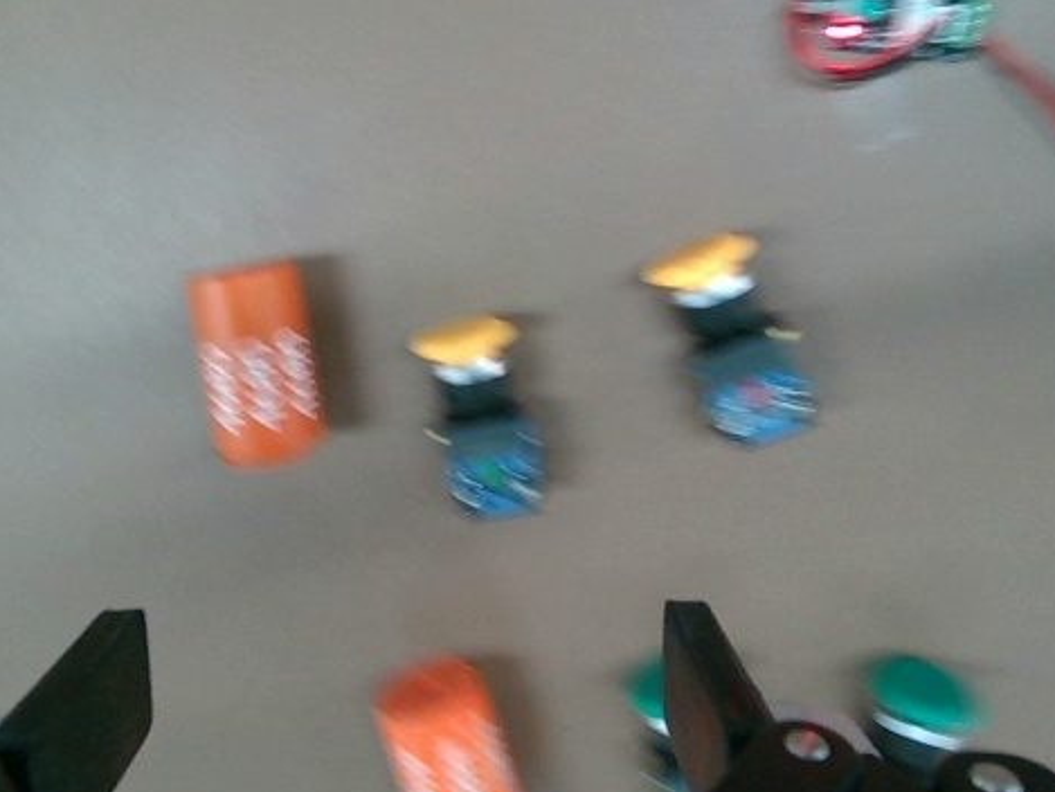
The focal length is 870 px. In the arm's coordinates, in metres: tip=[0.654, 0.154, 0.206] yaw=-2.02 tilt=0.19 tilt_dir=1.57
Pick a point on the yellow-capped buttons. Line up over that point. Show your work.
Yellow-capped buttons: at (480, 412)
Going straight down, the gripper lands at: (530, 355)
Offset right in the picture ≈ -0.018 m
Offset up in the picture ≈ -0.018 m
Picture right, in the arm's axes = (cos(yaw), sin(yaw)) = (cos(-2.02), sin(-2.02)) = (-0.434, -0.901)
Picture up, in the arm's axes = (-sin(yaw), cos(yaw)) = (0.901, -0.434)
Move = offset right × picture right + offset up × picture up = -0.018 × (-0.434, -0.901) + (-0.018) × (0.901, -0.434) = (-0.008, 0.024) m
Goal = tip + move = (0.654, 0.154) + (-0.008, 0.024) = (0.646, 0.178) m
Distance to move = √((-0.008)² + 0.024²) = 0.025 m
Lined up to begin with (within 0.02 m)? 0.025 ≥ 0.02, so no
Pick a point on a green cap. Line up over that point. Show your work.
Green cap: at (921, 698)
Going straight down, the gripper lands at: (530, 355)
Offset right in the picture ≈ 0.159 m
Offset up in the picture ≈ -0.131 m
Picture right, in the arm's axes = (cos(yaw), sin(yaw)) = (cos(-2.02), sin(-2.02)) = (-0.434, -0.901)
Picture up, in the arm's axes = (-sin(yaw), cos(yaw)) = (0.901, -0.434)
Move = offset right × picture right + offset up × picture up = 0.159 × (-0.434, -0.901) + (-0.131) × (0.901, -0.434) = (-0.187, -0.086) m
Goal = tip + move = (0.654, 0.154) + (-0.187, -0.086) = (0.467, 0.068) m
Distance to move = √((-0.187)² + (-0.086)²) = 0.206 m
Lined up to begin with (within 0.02 m)? 0.206 ≥ 0.02, so no
